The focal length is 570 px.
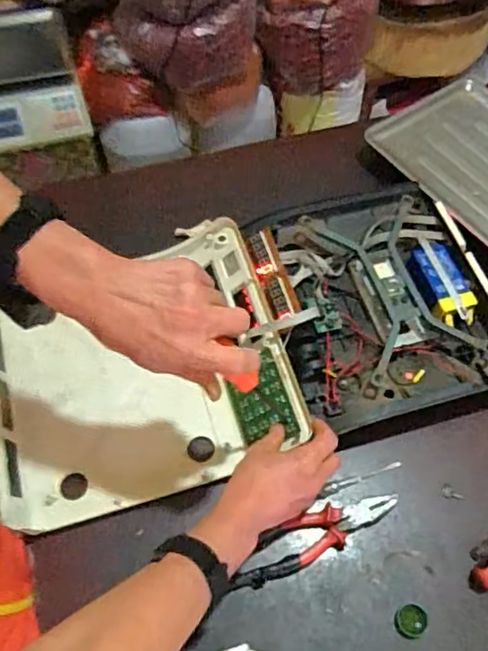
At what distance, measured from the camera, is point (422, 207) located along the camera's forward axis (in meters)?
0.810

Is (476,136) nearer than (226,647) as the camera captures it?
No

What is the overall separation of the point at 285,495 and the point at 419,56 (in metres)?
1.374

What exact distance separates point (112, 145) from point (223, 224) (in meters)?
0.826

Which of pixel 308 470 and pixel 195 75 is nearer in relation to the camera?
pixel 308 470

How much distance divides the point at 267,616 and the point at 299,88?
1.231 m

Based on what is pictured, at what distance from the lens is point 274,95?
1464 millimetres

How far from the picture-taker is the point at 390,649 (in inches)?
22.16

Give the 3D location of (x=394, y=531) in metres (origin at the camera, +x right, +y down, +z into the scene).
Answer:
(0.168, 0.231, 0.621)

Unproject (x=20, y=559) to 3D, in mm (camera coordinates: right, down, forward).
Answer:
(-233, 245, 588)

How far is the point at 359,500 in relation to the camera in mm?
626

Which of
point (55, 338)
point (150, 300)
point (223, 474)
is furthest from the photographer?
point (55, 338)

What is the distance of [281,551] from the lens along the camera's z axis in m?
0.611

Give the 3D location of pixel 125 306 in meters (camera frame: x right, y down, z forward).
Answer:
(-0.088, -0.014, 0.428)

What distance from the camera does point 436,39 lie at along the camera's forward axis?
1.479m

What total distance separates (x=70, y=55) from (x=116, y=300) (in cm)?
121.3

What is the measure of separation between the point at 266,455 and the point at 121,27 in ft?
3.751

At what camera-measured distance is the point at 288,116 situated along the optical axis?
1.512 metres

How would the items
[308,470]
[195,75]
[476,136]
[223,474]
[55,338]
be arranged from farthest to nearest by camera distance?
[195,75] > [476,136] > [55,338] > [223,474] > [308,470]

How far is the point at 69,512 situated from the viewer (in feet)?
2.042

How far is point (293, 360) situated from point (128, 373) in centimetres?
20.6

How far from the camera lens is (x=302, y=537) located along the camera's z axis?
0.620 m

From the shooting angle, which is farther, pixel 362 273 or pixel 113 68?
pixel 113 68
